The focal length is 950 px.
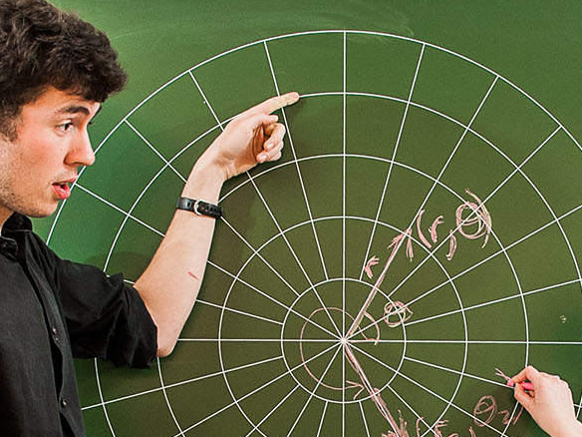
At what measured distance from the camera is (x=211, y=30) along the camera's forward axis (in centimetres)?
169

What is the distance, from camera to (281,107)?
5.51 ft

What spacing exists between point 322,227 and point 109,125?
0.41m

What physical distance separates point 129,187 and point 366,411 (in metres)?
0.57

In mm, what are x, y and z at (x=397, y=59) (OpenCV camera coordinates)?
(187, -280, 1665)

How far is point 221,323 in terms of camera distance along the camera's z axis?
1680mm

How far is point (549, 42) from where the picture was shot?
164 centimetres

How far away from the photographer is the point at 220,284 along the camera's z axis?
1.68m

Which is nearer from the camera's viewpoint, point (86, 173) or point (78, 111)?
point (78, 111)

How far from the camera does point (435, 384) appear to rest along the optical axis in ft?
5.38

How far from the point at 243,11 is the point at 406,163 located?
39 cm

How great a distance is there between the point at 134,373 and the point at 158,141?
40 centimetres

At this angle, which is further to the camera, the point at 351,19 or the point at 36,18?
the point at 351,19

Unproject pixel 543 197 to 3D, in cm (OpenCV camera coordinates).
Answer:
(45, -4, 164)

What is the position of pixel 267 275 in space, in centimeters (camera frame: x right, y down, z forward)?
(-4, 10, 168)

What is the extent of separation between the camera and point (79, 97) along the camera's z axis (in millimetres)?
1387

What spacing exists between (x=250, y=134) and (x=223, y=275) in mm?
251

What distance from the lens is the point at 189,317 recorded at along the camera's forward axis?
5.52 ft

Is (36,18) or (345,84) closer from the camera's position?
(36,18)

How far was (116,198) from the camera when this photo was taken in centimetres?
171

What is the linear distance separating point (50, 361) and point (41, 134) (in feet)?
1.08
